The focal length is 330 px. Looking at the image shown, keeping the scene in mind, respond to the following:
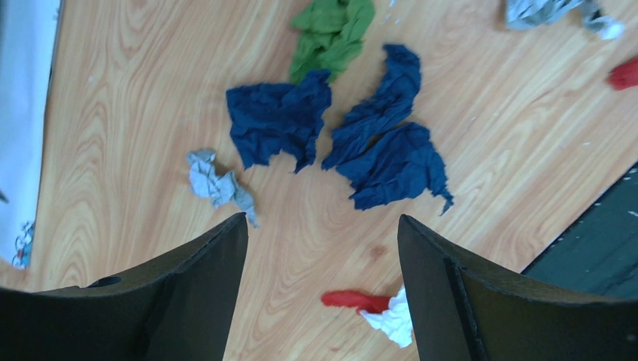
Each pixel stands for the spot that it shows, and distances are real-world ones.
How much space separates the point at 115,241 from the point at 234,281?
26.1 cm

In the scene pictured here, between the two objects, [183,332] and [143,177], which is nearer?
[183,332]

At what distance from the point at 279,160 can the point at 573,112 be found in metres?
0.219

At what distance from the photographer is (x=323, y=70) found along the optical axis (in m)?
0.220

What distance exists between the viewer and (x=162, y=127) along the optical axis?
0.883ft

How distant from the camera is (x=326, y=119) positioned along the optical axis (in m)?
0.250

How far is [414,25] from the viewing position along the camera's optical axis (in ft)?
0.719

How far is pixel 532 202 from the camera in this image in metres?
0.256

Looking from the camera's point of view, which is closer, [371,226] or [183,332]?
[183,332]

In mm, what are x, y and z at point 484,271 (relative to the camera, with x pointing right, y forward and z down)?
(42, 85, 23)

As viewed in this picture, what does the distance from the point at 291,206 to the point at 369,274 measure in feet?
0.319

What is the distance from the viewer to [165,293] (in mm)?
73

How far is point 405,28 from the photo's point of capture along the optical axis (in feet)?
0.722

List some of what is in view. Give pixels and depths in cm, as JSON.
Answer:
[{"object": "paper scraps", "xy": [278, 121], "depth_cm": 24.0}]

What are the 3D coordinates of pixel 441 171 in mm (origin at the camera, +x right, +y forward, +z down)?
(85, 236, -9)

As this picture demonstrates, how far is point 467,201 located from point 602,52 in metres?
0.132

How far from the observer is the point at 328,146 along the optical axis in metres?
0.258

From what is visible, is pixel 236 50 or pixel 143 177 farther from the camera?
pixel 143 177
